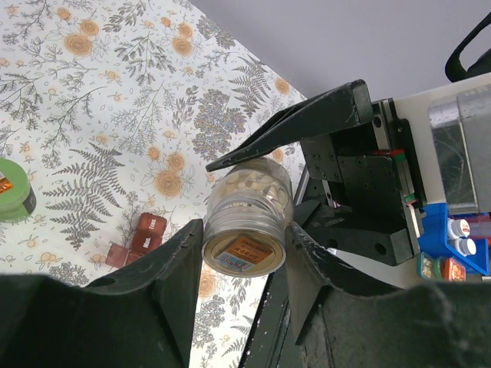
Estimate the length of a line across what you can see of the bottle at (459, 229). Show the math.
Physical size ≈ 4.9 cm
Endpoints: (448, 229), (469, 229)
Size in pixels = 469 − 448 = 21 px
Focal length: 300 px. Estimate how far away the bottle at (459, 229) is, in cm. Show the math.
Depth = focal length × physical size / size in pixels = 300 × 4.9 / 21 = 70.0 cm
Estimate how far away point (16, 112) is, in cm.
40.9
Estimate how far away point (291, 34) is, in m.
0.66
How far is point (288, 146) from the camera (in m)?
0.65
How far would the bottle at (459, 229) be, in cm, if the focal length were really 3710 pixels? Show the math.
Depth = focal length × physical size / size in pixels = 3710 × 4.9 / 21 = 865.7 cm
